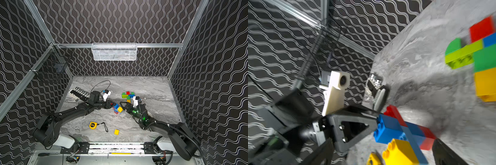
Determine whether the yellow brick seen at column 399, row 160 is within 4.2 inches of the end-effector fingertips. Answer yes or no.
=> yes
